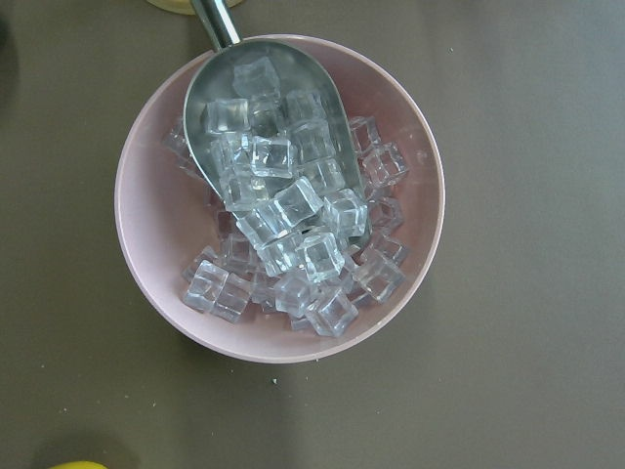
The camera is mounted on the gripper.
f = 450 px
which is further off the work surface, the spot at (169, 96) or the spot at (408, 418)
The spot at (169, 96)
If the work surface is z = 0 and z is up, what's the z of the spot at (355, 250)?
About 7.5 centimeters
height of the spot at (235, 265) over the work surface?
About 5.9 centimeters
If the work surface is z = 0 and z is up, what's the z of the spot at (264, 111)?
About 8.6 centimeters
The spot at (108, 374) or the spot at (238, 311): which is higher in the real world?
The spot at (238, 311)
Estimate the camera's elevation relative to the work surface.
About 36.3 centimeters
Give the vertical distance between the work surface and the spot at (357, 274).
About 7.5 centimeters
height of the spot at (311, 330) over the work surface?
About 6.1 centimeters
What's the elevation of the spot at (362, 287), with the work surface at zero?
About 7.4 centimeters
